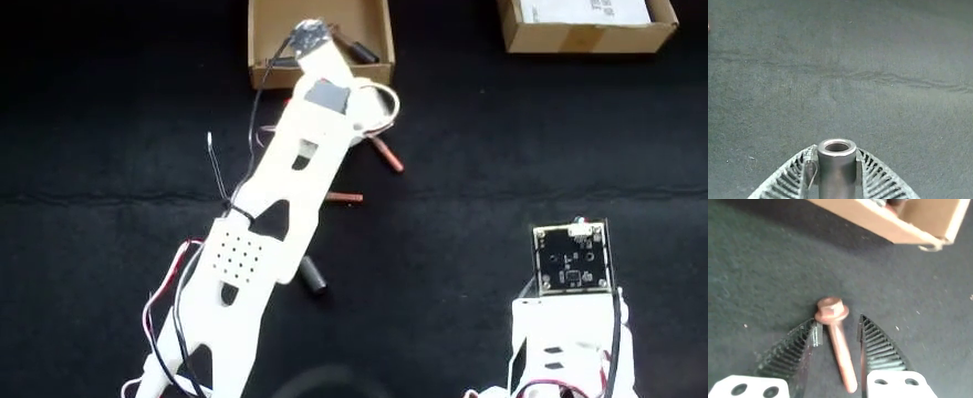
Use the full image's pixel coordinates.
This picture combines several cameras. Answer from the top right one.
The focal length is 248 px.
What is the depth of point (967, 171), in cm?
33.8
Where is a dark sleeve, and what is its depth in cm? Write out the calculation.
Pixel: (836, 185)
Endpoints: (818, 179), (856, 179)
Size in the image = 856 - 818 = 38 px
Real size ≈ 1.9 cm
Distance = focal length × real size / size in the image = 248 × 1.9 / 38 = 12.4 cm
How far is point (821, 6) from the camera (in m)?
0.36
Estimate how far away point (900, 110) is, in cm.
33.8
